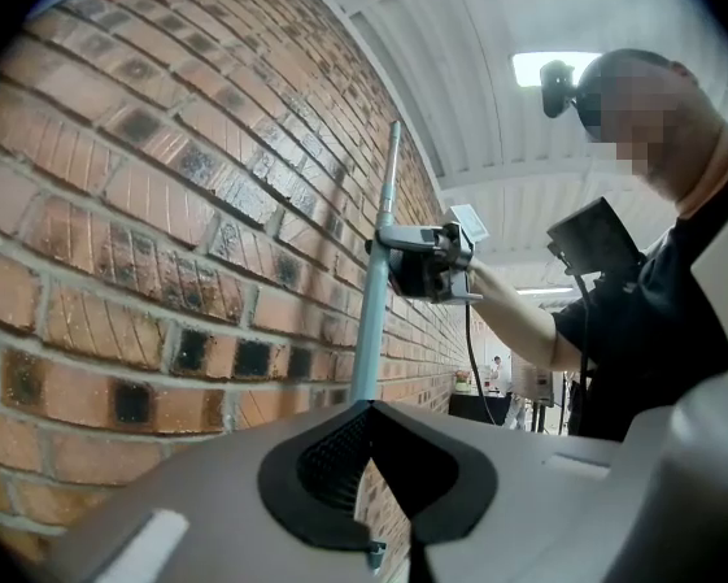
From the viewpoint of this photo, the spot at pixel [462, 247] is 259 mm away.
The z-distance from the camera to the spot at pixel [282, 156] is 261 mm.
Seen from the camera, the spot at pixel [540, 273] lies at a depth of 2777 mm.
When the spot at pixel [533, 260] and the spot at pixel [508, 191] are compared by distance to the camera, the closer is the spot at pixel [508, 191].
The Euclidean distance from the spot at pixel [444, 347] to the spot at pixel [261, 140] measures 1273 mm.
